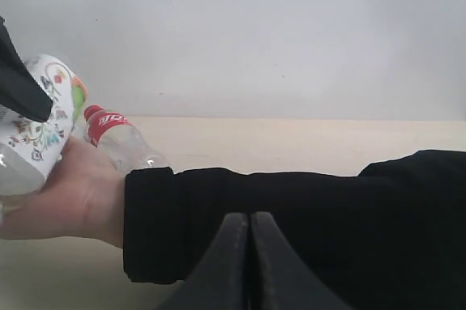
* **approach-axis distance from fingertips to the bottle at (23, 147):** 0.112 m
